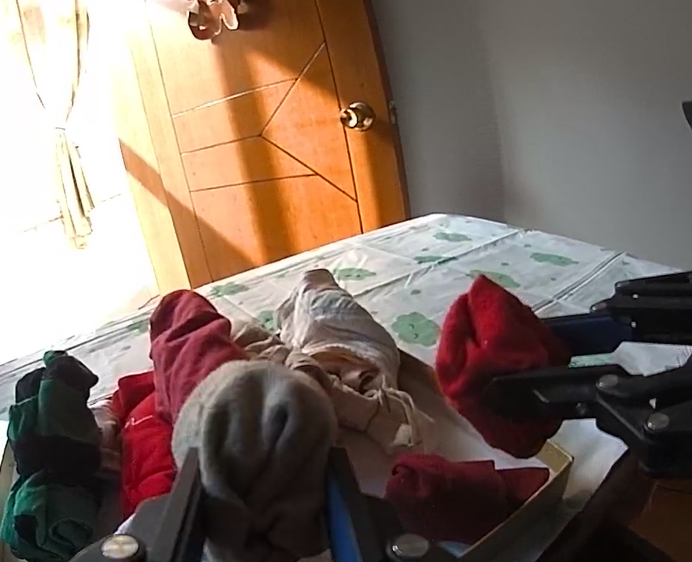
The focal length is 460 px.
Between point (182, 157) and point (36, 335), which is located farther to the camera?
point (36, 335)

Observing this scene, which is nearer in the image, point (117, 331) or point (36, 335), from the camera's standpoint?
point (117, 331)

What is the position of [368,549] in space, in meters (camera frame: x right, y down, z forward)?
(0.006, 0.048, 0.073)

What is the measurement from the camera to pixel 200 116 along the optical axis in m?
1.09

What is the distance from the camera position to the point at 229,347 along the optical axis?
8.64 inches

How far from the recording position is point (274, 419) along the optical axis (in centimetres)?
10.2

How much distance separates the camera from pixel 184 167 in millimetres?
1174

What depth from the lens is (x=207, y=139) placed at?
110.3cm

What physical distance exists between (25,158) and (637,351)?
263.9 centimetres

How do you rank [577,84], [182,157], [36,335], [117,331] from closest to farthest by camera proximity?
[117,331] < [577,84] < [182,157] < [36,335]

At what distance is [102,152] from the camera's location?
2299mm

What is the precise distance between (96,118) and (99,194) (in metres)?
0.47

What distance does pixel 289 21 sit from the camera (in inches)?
34.80

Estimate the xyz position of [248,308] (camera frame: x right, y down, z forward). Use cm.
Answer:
(-10.7, 2.9, 49.1)

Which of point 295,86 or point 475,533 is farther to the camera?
point 295,86

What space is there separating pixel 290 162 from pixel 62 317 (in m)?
1.84

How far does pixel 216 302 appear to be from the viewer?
1.716 ft

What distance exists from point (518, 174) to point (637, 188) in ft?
0.85

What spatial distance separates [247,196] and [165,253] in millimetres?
424

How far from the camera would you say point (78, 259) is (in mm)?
2222

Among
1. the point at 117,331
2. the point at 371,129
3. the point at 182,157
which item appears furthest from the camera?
the point at 182,157

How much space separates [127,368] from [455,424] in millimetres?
309

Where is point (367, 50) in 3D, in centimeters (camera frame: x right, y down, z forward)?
(6.1, -47.5, 85.0)
